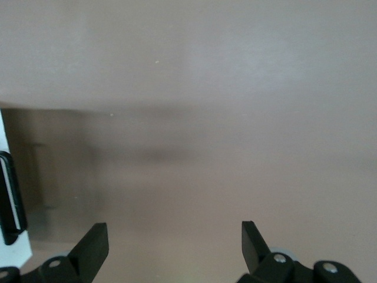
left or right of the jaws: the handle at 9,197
Left.
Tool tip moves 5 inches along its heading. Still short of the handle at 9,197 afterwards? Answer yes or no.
Yes.
